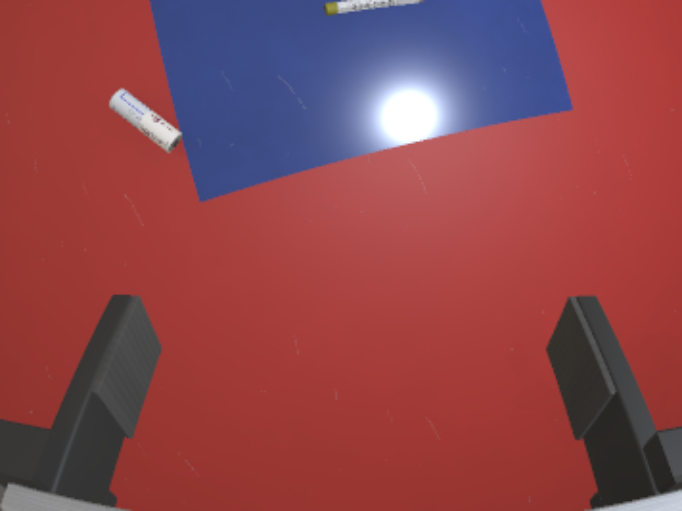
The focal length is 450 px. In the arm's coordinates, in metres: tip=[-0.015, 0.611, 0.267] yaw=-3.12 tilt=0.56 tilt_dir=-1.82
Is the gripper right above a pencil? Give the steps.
Pencil: pixel (376, 2)
Going straight down, the gripper lands at: (300, 234)
Offset right in the image ≈ 0.061 m
Offset up in the image ≈ 0.195 m
Image right, in the arm's axes = (cos(yaw), sin(yaw)) = (cos(-3.12), sin(-3.12)) = (-1.000, -0.022)
Image up, in the arm's axes = (-sin(yaw), cos(yaw)) = (0.022, -1.000)
Move = offset right × image right + offset up × image up = 0.061 × (-1.000, -0.022) + 0.195 × (0.022, -1.000) = (-0.057, -0.196) m
New position = tip + move = (-0.015, 0.611) + (-0.057, -0.196) = (-0.072, 0.415) m
Distance to move = √((-0.057)² + (-0.196)²) = 0.204 m
Lined up (within 0.02 m)? 0.204 ≥ 0.02, so no
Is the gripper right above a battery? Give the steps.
Battery: pixel (146, 119)
Going straight down, the gripper lands at: (300, 234)
Offset right in the image ≈ -0.119 m
Offset up in the image ≈ 0.095 m
Image right, in the arm's axes = (cos(yaw), sin(yaw)) = (cos(-3.12), sin(-3.12)) = (-1.000, -0.022)
Image up, in the arm's axes = (-sin(yaw), cos(yaw)) = (0.022, -1.000)
Move = offset right × image right + offset up × image up = -0.119 × (-1.000, -0.022) + 0.095 × (0.022, -1.000) = (0.121, -0.092) m
New position = tip + move = (-0.015, 0.611) + (0.121, -0.092) = (0.106, 0.519) m
Distance to move = √(0.121² + (-0.092)²) = 0.152 m
Lined up (within 0.02 m)? 0.152 ≥ 0.02, so no
